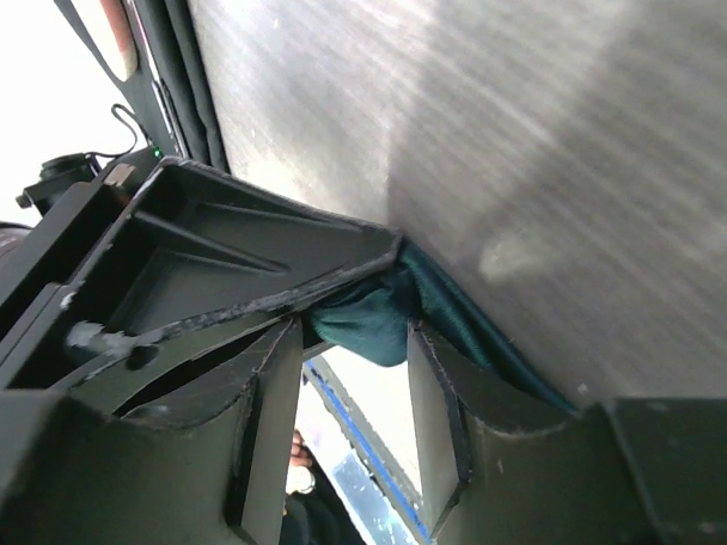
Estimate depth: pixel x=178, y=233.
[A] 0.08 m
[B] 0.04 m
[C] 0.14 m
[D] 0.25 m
C
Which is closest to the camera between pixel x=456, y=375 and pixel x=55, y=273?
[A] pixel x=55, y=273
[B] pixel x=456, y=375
B
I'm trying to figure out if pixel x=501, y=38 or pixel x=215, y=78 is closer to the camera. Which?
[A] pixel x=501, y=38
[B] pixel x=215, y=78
A
